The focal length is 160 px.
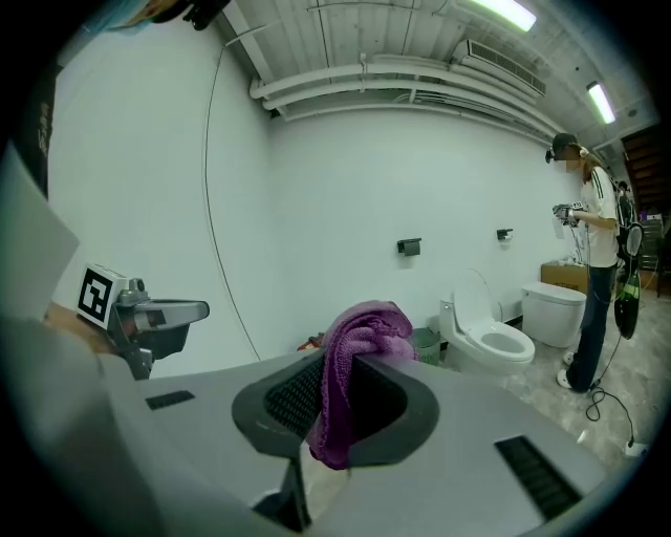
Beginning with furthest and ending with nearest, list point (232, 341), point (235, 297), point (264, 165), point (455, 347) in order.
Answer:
point (264, 165) → point (455, 347) → point (235, 297) → point (232, 341)

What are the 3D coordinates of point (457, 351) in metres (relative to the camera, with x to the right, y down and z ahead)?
(0.916, 0.652, 0.951)

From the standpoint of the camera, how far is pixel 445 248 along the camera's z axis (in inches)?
50.03

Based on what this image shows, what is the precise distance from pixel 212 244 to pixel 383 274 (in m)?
1.232

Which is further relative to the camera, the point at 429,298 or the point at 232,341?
the point at 429,298

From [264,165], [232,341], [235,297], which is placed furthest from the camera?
[264,165]

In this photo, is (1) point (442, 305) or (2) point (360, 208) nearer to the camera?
(1) point (442, 305)

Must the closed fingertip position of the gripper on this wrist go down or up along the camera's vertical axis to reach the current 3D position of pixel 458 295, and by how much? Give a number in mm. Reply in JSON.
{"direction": "down", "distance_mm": 151}

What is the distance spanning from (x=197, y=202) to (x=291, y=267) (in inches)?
36.08

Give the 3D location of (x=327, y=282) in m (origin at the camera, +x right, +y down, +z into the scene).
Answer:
(-0.088, 0.142, 1.384)

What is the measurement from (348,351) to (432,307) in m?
1.525

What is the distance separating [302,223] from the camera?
1.370 meters

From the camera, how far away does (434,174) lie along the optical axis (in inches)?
48.87

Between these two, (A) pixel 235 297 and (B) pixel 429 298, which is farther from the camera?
(B) pixel 429 298

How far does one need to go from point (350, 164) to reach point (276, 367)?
159.2cm

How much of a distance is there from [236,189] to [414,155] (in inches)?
61.22

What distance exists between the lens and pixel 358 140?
50.61 inches

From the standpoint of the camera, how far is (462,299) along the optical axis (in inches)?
37.32

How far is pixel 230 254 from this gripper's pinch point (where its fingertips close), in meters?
0.922

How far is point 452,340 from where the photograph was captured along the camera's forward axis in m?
0.948

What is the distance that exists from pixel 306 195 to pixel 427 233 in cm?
113.4

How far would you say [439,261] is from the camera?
1281 millimetres

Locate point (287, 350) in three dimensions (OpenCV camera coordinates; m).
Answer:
(-0.427, 0.722, 1.228)

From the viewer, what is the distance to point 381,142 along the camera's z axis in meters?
1.269

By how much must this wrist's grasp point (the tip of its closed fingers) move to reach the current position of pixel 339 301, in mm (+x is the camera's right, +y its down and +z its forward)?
(20, 258, 1277)

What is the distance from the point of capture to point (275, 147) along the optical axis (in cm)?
135.1

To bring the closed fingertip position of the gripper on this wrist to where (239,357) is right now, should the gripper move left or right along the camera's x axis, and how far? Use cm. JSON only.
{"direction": "left", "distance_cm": 52.2}
